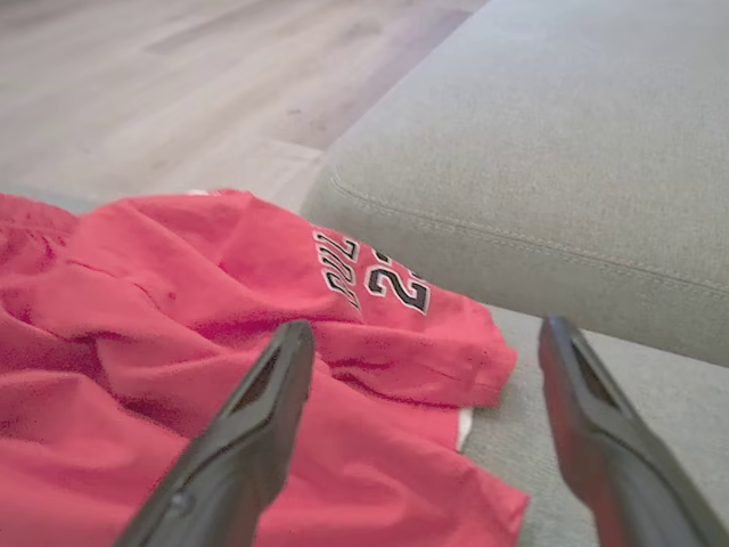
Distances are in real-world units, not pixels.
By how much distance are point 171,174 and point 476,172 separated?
0.819 metres

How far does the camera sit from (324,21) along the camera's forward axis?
1.890 meters

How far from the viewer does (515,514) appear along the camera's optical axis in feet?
0.580

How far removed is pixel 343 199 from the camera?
18.01 inches

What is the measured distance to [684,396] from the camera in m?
0.249

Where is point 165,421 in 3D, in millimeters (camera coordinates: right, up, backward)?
(-69, -52, -201)

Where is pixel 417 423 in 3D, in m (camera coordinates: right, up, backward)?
(0.021, -0.060, -0.220)

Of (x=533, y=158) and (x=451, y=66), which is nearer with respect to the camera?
(x=533, y=158)

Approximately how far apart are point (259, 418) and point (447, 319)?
0.184 meters

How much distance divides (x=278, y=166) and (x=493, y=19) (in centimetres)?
53.8

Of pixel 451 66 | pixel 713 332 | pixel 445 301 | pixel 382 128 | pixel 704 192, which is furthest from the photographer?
pixel 451 66

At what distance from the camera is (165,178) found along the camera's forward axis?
1104mm

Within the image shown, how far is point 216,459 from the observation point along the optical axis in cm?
7.7

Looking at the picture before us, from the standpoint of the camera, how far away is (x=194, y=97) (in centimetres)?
139.6

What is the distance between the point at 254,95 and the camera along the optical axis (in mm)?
1416

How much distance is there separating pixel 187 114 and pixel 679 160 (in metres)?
1.134

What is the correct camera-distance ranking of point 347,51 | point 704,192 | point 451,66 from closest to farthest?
1. point 704,192
2. point 451,66
3. point 347,51

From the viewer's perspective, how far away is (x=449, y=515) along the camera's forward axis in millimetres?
179

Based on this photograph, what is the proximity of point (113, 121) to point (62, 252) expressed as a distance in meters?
1.172

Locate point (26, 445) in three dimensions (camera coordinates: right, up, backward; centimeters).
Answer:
(-11.2, -5.7, -19.4)

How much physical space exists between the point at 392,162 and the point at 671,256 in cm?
22.5

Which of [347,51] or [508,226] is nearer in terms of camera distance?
[508,226]

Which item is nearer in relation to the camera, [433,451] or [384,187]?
[433,451]
